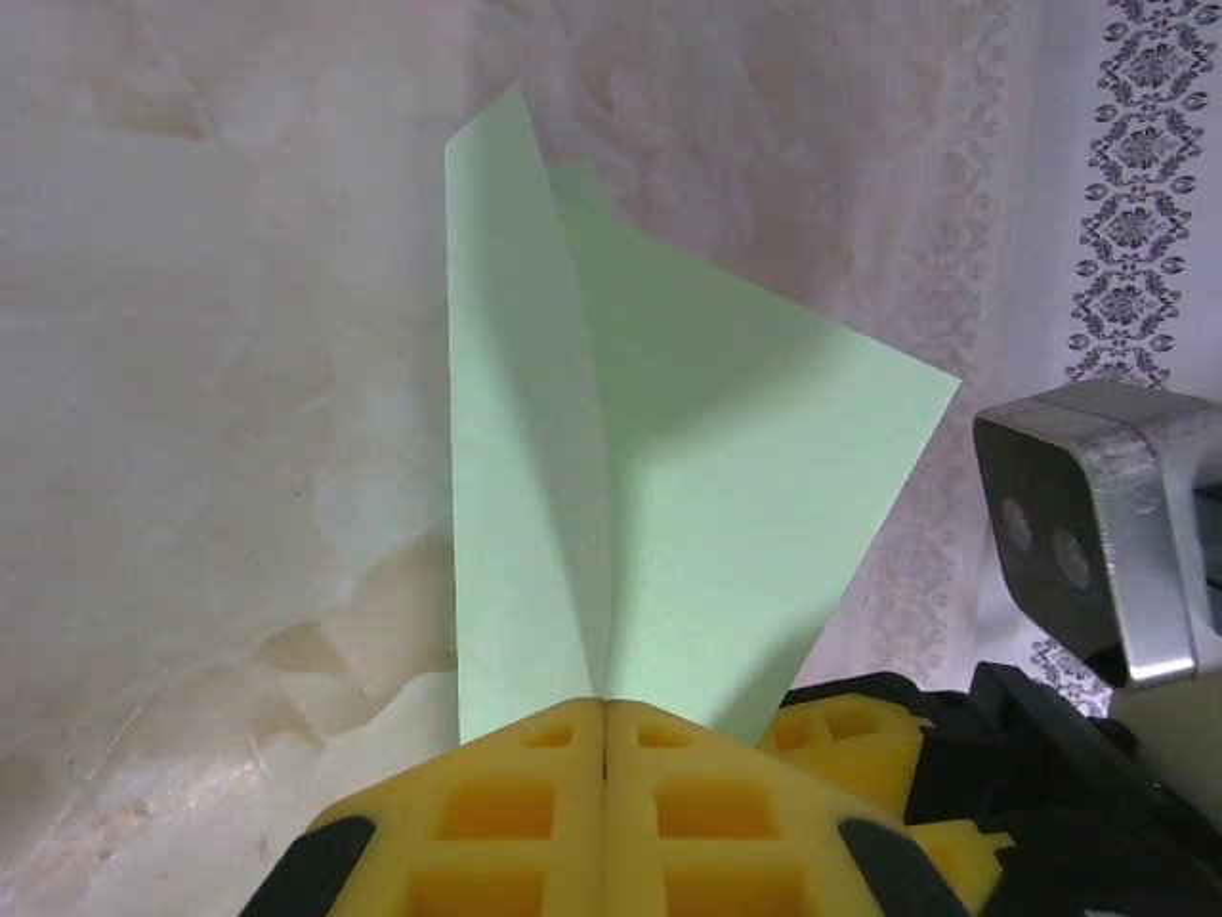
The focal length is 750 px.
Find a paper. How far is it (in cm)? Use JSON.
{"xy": [684, 449], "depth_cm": 10.8}
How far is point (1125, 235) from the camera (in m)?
0.586
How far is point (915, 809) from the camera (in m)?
0.145
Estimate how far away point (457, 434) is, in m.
0.123
